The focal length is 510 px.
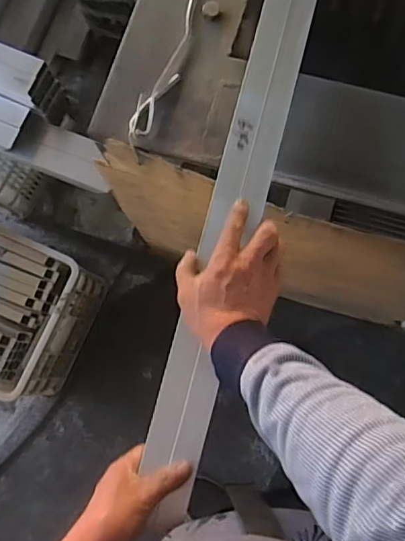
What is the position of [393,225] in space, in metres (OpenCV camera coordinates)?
(0.383, -0.090, 1.007)

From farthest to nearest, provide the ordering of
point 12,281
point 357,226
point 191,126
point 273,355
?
1. point 12,281
2. point 357,226
3. point 191,126
4. point 273,355

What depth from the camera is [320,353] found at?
128.5 centimetres

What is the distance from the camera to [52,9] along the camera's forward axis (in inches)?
54.51

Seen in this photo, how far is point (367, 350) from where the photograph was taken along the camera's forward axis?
4.137ft

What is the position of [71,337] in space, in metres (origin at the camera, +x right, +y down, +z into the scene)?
(-0.330, 0.169, 1.302)

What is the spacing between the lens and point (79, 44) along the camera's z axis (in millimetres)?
1403

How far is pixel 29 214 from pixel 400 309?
100.0 cm

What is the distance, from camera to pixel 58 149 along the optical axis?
1199 mm

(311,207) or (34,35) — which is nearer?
(311,207)

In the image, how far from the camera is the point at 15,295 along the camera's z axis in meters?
1.247

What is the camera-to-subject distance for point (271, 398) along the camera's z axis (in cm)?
43.7

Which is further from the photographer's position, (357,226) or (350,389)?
(357,226)

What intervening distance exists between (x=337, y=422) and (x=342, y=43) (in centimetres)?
50.0

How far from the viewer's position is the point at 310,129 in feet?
2.206

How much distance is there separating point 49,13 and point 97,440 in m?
1.148

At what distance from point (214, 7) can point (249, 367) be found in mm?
499

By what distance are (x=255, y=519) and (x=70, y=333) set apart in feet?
3.021

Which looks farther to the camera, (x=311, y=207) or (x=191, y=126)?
(x=311, y=207)

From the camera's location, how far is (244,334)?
515mm

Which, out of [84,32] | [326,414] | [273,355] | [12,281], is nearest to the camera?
[326,414]

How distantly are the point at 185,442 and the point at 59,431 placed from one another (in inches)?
35.67

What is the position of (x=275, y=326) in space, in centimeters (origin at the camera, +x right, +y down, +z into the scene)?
(19.1, 14.7, 132.4)
